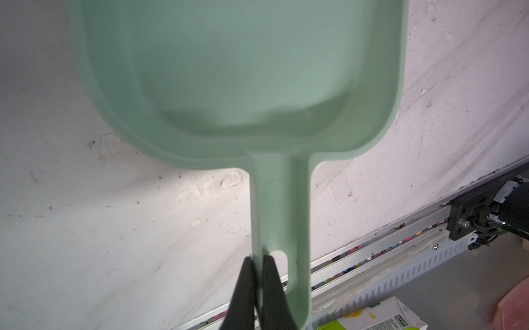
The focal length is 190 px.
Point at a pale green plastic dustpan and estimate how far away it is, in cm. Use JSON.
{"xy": [261, 86], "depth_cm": 11.3}
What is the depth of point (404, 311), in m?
0.265
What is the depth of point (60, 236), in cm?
13.0
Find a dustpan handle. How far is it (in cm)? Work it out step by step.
Location: (280, 175)
Endpoints: (251, 242), (308, 240)
Span in pixels = √((308 - 251)² + (242 - 240)²) = 57 px
Real span ≈ 2.7 cm
Depth = focal length × real span / span in pixels = 190 × 2.7 / 57 = 9.0 cm
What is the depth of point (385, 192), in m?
0.213
